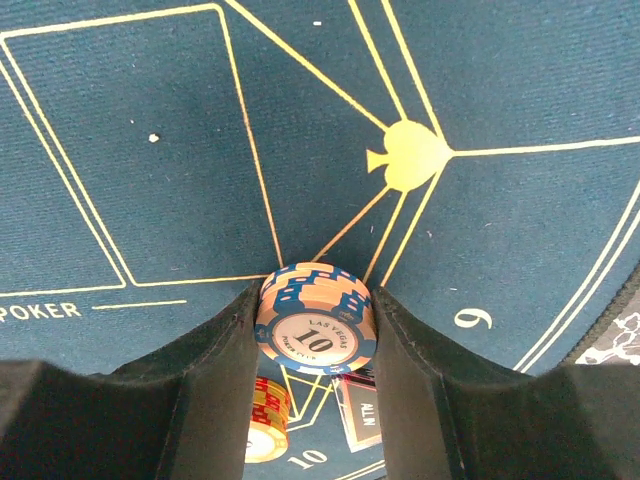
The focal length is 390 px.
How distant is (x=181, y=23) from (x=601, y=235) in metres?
0.145

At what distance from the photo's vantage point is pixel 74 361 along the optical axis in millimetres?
182

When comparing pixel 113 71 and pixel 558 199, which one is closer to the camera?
pixel 113 71

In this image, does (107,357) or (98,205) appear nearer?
(98,205)

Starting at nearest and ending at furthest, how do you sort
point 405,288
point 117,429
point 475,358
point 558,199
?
1. point 117,429
2. point 475,358
3. point 558,199
4. point 405,288

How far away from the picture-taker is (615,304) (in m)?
0.152

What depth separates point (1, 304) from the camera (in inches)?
6.30

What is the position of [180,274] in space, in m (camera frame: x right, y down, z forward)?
(-0.053, 0.012, 0.148)

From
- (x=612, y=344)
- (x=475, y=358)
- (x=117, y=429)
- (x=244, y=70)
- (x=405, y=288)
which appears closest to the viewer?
(x=117, y=429)

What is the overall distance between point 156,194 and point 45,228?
0.149 ft

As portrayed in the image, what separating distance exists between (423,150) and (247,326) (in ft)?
0.240

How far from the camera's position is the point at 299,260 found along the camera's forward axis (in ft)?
0.470

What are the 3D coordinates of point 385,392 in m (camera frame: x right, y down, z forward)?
(0.019, 0.044, 0.115)

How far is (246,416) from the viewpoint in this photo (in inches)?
4.48

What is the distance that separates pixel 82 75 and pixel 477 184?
119 millimetres

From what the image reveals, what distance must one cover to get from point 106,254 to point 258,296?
0.060 metres

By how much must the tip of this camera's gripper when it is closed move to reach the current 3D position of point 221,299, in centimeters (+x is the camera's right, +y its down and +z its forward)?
(-3.8, 0.2, 0.7)

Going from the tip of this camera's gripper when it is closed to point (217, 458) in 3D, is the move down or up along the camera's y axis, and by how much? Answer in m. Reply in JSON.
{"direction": "down", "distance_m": 0.026}

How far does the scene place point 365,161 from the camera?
0.119 meters

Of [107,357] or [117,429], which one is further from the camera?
[107,357]

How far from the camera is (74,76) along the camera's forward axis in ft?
0.347

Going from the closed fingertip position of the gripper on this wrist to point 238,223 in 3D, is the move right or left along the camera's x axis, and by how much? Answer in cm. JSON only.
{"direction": "left", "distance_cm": 2.7}

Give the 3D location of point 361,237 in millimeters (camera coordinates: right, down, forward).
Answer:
(14, -2, 136)

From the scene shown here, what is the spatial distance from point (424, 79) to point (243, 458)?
4.57 inches

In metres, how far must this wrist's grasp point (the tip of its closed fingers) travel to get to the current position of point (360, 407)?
0.073

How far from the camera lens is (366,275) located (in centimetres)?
14.7

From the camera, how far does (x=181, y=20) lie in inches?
3.83
